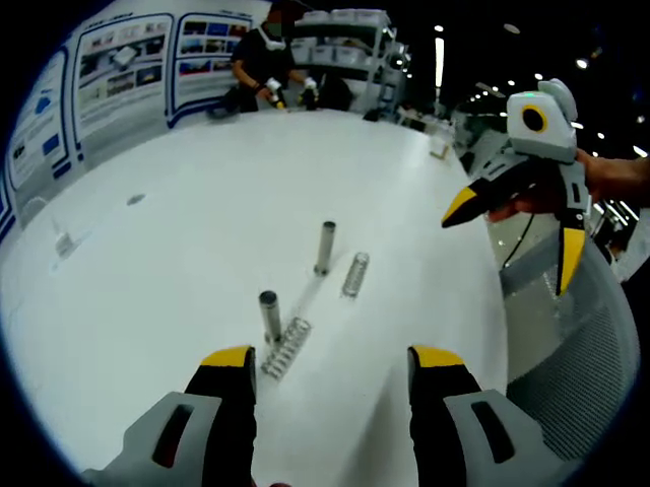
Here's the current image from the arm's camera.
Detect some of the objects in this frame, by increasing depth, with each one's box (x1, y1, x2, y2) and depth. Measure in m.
1. silver metal cylinder: [259, 290, 281, 343], 0.115 m
2. metal spring: [261, 318, 312, 380], 0.140 m
3. metal spring: [342, 253, 370, 297], 0.201 m
4. silver metal cylinder: [314, 221, 336, 276], 0.206 m

